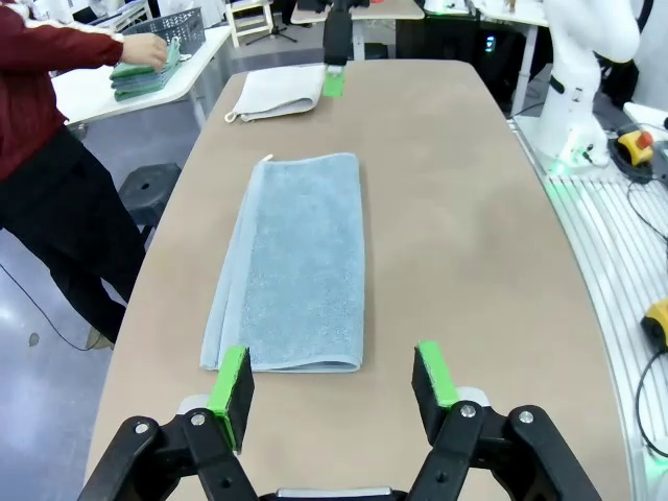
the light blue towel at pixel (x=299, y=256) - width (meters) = 0.182
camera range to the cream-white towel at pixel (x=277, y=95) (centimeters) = 71.8
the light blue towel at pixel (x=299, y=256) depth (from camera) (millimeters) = 476
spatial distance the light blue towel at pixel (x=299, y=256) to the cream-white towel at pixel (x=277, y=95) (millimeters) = 413
